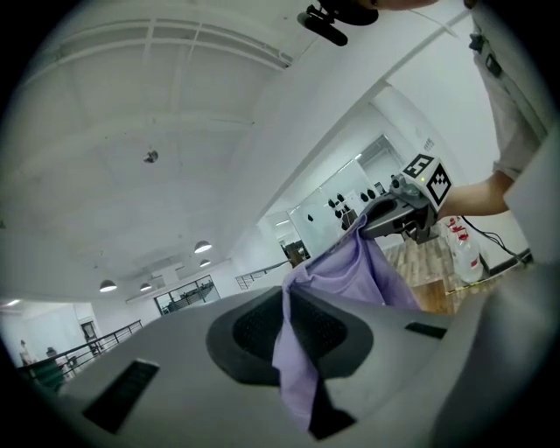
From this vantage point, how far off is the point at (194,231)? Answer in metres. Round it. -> 3.86 metres.
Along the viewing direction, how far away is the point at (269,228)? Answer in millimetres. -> 3761 millimetres.
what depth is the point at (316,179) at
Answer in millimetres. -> 3742 millimetres.
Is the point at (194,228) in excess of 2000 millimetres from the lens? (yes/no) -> Yes.
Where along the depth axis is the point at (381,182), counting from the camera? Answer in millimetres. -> 3141 millimetres.
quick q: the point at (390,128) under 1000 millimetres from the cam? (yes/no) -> No.
